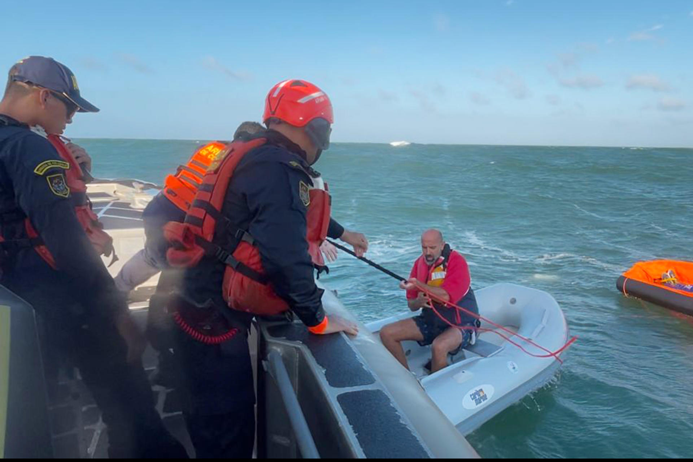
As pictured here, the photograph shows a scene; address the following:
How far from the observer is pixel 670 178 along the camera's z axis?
33875 millimetres

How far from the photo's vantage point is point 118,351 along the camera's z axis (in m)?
2.19

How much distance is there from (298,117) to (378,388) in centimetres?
104

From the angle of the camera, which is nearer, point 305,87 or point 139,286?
point 305,87

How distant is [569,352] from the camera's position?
777cm

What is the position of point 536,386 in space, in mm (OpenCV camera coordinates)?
(2398, 1960, 6230)

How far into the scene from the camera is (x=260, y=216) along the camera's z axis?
1707mm

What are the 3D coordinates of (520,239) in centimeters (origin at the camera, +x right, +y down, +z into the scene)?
(583, 27, 1658)

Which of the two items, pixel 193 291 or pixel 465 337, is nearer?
pixel 193 291

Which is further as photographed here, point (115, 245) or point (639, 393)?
point (639, 393)

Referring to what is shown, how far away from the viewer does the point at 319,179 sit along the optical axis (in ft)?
6.70

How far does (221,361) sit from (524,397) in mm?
5450

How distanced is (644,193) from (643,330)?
21.8m

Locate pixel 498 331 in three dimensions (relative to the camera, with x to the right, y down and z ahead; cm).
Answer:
(209, 137, 676)

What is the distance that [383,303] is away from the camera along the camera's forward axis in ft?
31.6

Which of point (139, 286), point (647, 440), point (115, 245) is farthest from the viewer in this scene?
point (647, 440)

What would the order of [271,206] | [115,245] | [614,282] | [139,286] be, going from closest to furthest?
[271,206] < [139,286] < [115,245] < [614,282]

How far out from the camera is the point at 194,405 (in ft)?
6.28

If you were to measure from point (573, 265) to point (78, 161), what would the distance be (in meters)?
12.7

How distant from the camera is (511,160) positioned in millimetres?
51281

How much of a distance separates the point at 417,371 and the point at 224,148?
4.54 metres

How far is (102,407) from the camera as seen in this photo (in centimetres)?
215

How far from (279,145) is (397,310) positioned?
7.68 metres
